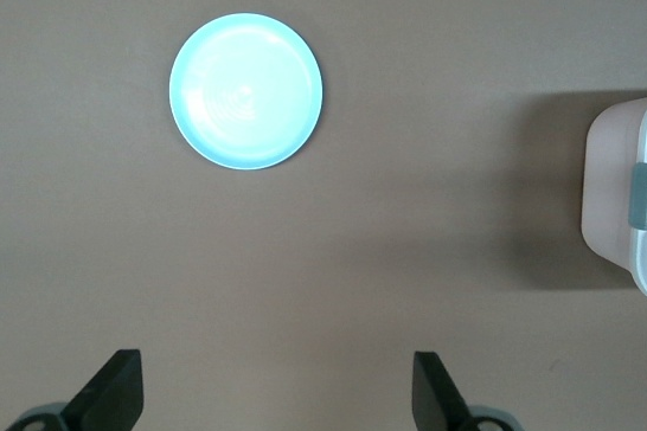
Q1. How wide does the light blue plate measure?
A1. 0.184 m

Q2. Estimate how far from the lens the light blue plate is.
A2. 0.564 m

